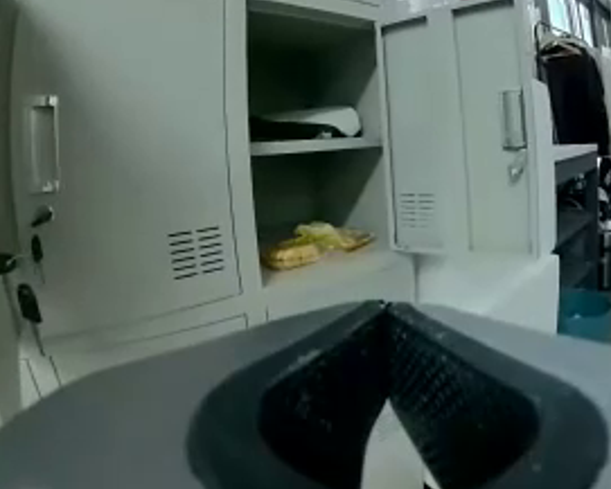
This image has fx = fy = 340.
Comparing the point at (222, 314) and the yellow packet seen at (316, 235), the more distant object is the yellow packet seen at (316, 235).
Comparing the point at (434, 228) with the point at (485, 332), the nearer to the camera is the point at (485, 332).
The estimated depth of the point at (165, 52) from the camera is 14.7 inches.
